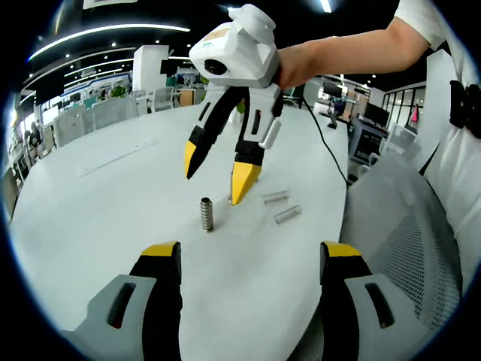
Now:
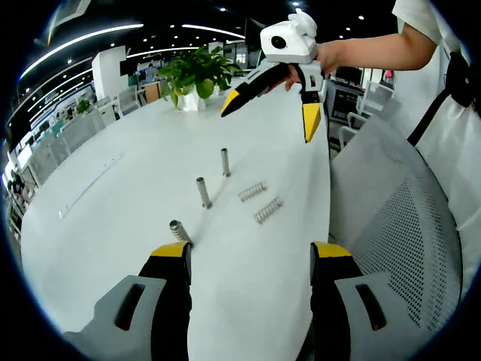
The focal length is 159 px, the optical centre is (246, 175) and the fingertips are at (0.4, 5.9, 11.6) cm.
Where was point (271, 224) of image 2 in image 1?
[288, 227]
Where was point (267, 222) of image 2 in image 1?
[285, 224]
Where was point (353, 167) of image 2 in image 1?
[366, 195]
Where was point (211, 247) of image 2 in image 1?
[229, 238]
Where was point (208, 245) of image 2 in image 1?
[226, 235]
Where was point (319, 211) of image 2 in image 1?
[332, 222]
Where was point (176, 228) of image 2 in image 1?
[207, 205]
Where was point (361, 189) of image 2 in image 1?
[370, 212]
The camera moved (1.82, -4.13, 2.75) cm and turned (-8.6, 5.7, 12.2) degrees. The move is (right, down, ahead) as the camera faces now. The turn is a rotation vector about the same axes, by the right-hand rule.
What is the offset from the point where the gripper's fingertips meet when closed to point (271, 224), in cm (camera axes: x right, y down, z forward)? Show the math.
Same point in image 1: (288, 227)
Lens distortion: small
Corrected for the turn = (288, 227) rotated by (8.6, -5.7, -12.2) degrees = (277, 193)
Shift in y = 193 - 224 = -31 px
Pixels from centre = 193 - 175 = 18 px
Depth = (focal length × move down - pixels from centre × move ahead) / shift = (159 × (-4.13) - 18 × 2.75) / (-31) = (-656.67 - 49.5) / (-31) = -706.17 / (-31) = 22.8 cm
Right of the camera ≈ 3.7 cm
Down from the camera ≈ 7.3 cm
Offset = (right, down, depth) - fingertips = (3.7, 7.3, 22.8) - (0.4, 5.9, 11.6) = (3.3, 1.4, 11.2) cm
Would closing now pinch that exact spot? no
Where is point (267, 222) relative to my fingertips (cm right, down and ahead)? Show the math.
Same point in image 1: (285, 224)
Lens distortion: small
Corrected for the turn = (285, 224) rotated by (8.6, -5.7, -12.2) degrees = (274, 191)
Shift in y = 191 - 222 = -31 px
Pixels from centre = 191 - 175 = 16 px
Depth = (focal length × move down - pixels from centre × move ahead) / shift = (159 × (-4.13) - 16 × 2.75) / (-31) = (-656.67 - 44) / (-31) = -700.67 / (-31) = 22.6 cm
Right of the camera ≈ 3.2 cm
Down from the camera ≈ 6.8 cm
Offset = (right, down, depth) - fingertips = (3.2, 6.8, 22.6) - (0.4, 5.9, 11.6) = (2.8, 0.9, 11.0) cm
Would closing now pinch that exact spot? no
